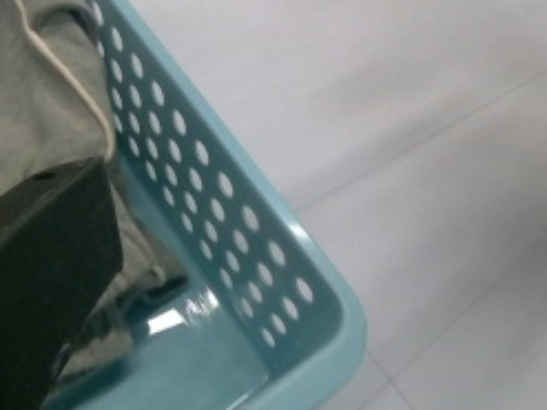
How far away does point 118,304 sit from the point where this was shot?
Approx. 17.2 centimeters
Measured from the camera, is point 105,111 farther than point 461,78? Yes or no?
No
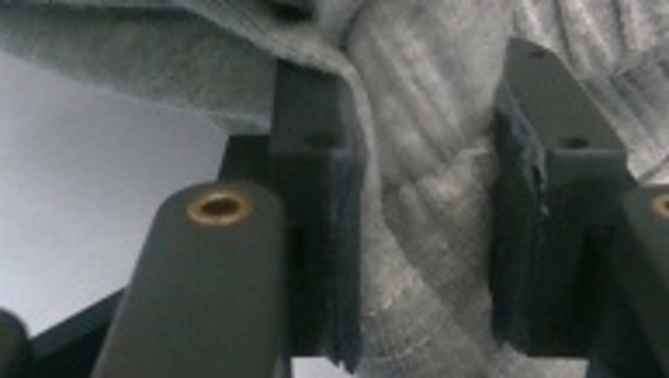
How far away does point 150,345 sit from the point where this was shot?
Approx. 5.9 centimeters
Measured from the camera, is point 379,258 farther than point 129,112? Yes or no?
No
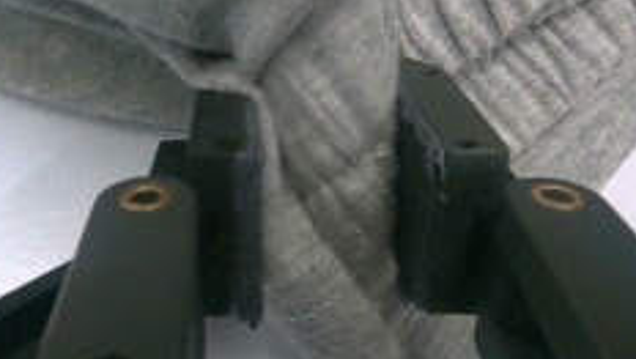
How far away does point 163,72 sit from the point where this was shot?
Approx. 9.7 centimeters
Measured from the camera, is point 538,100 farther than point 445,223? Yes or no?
Yes
